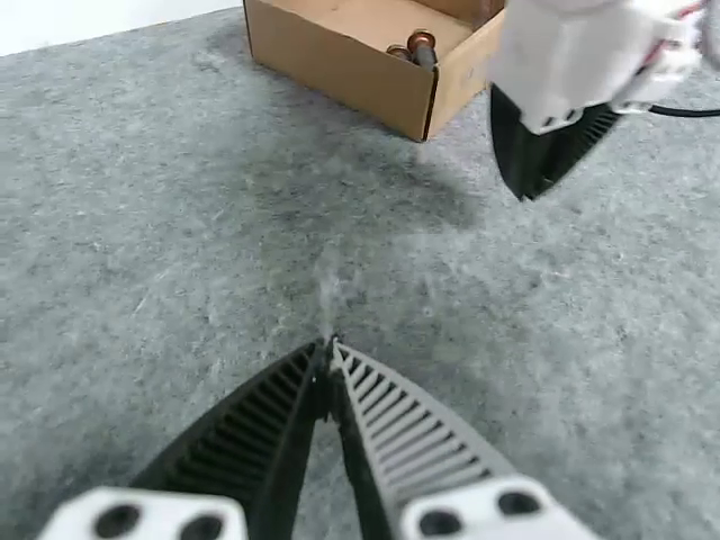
In this picture, how far from the camera is the box seen at [338, 66]? Use a full sentence.
The box seen at [338, 66] appears at a camera distance of 331 millimetres.
What's the depth of point [75, 375] in this frame? Use a full sentence.
The distance from the camera to point [75, 375] is 224 millimetres.
Let me know the depth of point [174, 47]. Use a full sentence.
The estimated depth of point [174, 47] from the camera is 385 millimetres.
Looking at this photo, what's the depth of point [102, 357]? Use a full sentence.
Point [102, 357] has a depth from the camera of 230 millimetres.
Determine whether point [539, 91] is positioned farther from the camera than point [285, 68].
no
Which is nearer to us in this shot, point [538, 475] or point [462, 311]? Use a full sentence.
Of point [538, 475] and point [462, 311], the camera is closer to point [538, 475].
So how far is point [539, 91] from point [102, 357]? Use a full sentence.
A string stretched from point [539, 91] to point [102, 357] would measure 218 millimetres.
How far off is the box seen at [338, 66] from point [75, 375]? Use a full sentence.
The estimated distance from the box seen at [338, 66] to point [75, 375] is 235 millimetres.
